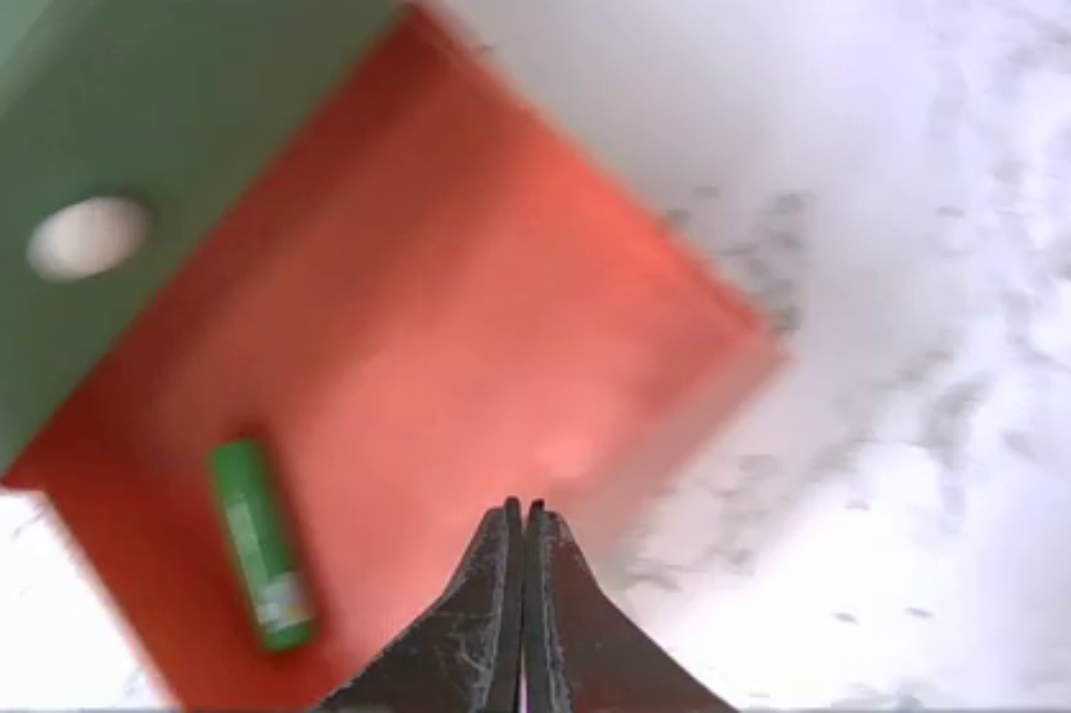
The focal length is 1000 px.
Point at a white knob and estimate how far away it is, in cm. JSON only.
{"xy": [93, 236], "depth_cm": 23.3}
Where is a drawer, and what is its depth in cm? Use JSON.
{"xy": [205, 26], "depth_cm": 21.6}
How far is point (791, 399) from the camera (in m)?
0.35
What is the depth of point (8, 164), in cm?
21.0
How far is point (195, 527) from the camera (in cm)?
33.6
